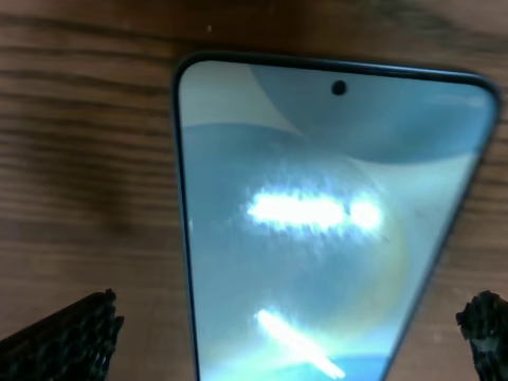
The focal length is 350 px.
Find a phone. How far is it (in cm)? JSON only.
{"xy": [329, 146], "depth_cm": 9.6}
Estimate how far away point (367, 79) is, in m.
0.087
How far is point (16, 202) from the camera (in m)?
0.109
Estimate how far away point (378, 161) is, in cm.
9.8
